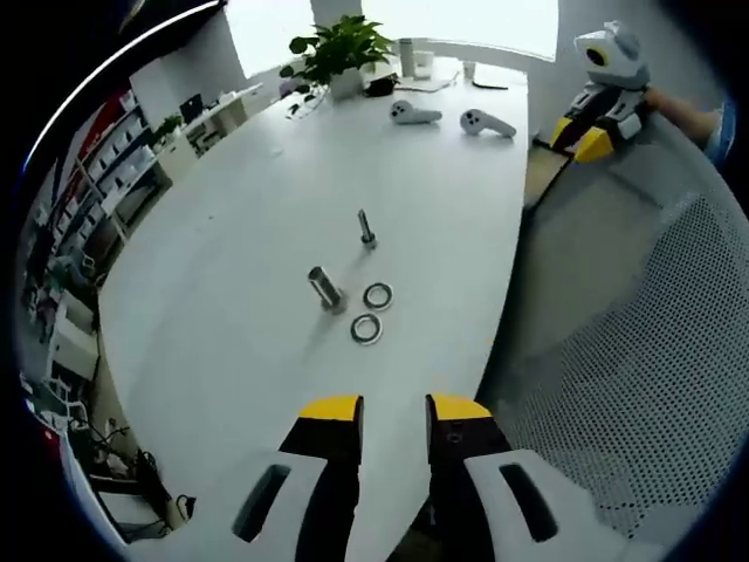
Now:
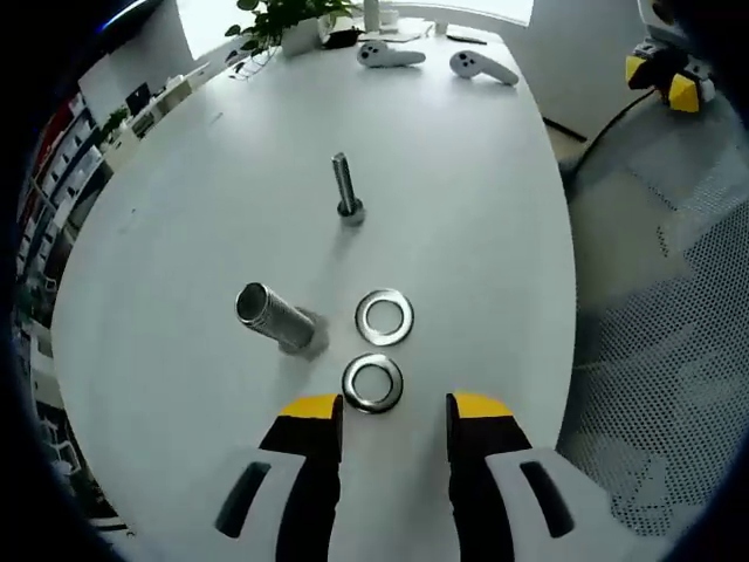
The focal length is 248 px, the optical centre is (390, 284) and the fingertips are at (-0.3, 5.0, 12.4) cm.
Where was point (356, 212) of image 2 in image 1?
[372, 241]
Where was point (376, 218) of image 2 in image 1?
[385, 247]
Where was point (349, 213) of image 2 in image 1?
[368, 241]
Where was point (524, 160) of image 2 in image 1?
[497, 212]
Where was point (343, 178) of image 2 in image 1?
[363, 223]
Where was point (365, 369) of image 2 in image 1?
[364, 322]
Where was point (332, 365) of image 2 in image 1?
[347, 319]
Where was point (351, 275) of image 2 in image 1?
[364, 276]
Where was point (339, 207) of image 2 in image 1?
[362, 237]
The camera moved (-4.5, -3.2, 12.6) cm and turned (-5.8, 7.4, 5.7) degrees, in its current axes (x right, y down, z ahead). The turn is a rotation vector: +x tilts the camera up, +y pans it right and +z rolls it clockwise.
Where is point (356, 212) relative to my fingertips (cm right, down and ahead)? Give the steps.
Match in image 1: (372, 241)
Lens distortion: small
With the camera's turn undone = (372, 241) rotated by (5.8, -7.4, -5.7) degrees = (333, 217)
Shift in x = 333 - 356 = -23 px
Pixels from centre = 333 - 390 = -57 px
Depth = (focal length * move right - pixels from centre * move ahead) / shift = (248 * (-4.5) - (-57) * 12.6) / (-23) = (-1116 - (-718.2)) / (-23) = -397.8 / (-23) = 17.3 cm
Right of the camera ≈ -2.5 cm
Down from the camera ≈ -5.2 cm
Offset = (right, down, depth) - fingertips = (-2.5, -5.2, 17.3) - (-0.3, 5.0, 12.4) = (-2.2, -10.2, 4.9) cm
Is that point where the fingertips would close? no
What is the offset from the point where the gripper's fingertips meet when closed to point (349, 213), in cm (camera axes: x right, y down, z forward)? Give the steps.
Match in image 1: (368, 241)
Lens distortion: small
With the camera's turn undone = (368, 241) rotated by (5.8, -7.4, -5.7) degrees = (329, 218)
Shift in x = 329 - 349 = -20 px
Pixels from centre = 329 - 390 = -61 px
Depth = (focal length * move right - pixels from centre * move ahead) / shift = (248 * (-4.5) - (-61) * 12.6) / (-20) = (-1116 - (-768.6)) / (-20) = -347.4 / (-20) = 17.4 cm
Right of the camera ≈ -3.0 cm
Down from the camera ≈ -5.1 cm
Offset = (right, down, depth) - fingertips = (-3.0, -5.1, 17.4) - (-0.3, 5.0, 12.4) = (-2.7, -10.1, 5.0) cm
Is that point where the fingertips would close? no
